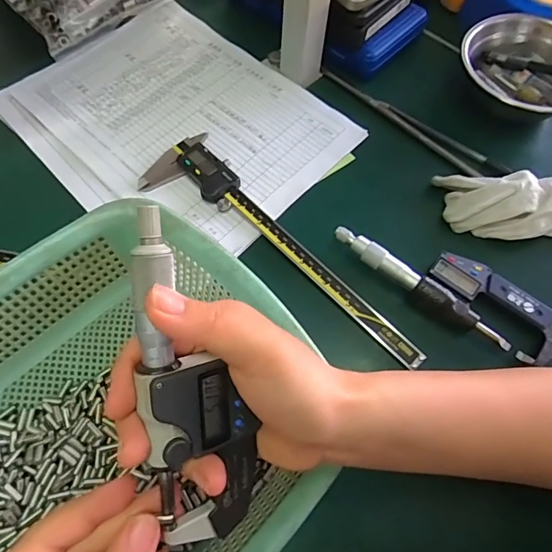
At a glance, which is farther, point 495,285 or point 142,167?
point 142,167

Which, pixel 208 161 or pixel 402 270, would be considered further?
pixel 208 161

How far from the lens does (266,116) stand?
1.434 feet

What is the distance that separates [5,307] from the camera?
11.32 inches

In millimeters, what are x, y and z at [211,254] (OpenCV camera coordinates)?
(-41, -14, 286)

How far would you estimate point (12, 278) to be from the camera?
0.911 ft

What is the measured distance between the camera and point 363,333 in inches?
13.96

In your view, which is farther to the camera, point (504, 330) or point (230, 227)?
point (230, 227)

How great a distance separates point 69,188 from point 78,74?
0.141 m

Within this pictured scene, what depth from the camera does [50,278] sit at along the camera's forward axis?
298mm

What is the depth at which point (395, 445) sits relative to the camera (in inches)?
8.78

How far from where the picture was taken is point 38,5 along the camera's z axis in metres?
0.461

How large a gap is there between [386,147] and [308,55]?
0.115 m

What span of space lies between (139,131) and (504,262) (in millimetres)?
350

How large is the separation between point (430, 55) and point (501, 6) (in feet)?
0.252

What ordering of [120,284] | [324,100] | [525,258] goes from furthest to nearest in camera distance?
[324,100], [525,258], [120,284]

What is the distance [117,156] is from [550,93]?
0.409 meters

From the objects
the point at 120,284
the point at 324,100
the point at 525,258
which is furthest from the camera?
the point at 324,100

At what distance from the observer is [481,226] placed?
38.4 cm

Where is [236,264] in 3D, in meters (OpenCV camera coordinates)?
(-0.025, -0.007, 0.284)

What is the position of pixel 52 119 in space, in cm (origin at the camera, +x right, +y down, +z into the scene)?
(-21.9, -15.3, 43.0)

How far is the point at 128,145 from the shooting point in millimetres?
418

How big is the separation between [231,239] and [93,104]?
0.210m
